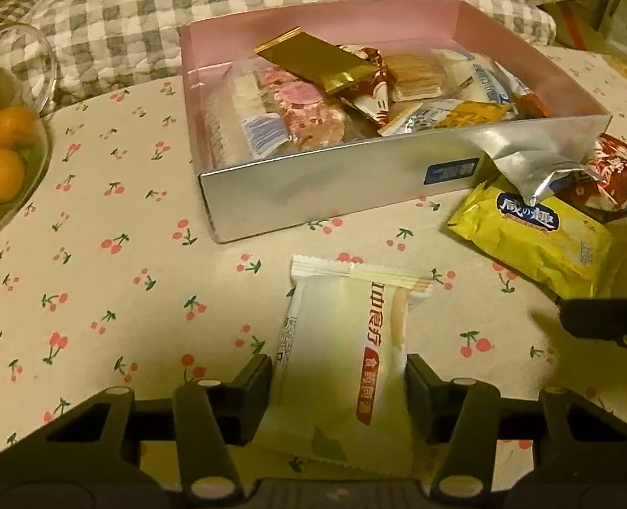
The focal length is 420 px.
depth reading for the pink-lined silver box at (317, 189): 19.4 cm
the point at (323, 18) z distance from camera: 31.0 cm
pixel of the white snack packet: (345, 364)
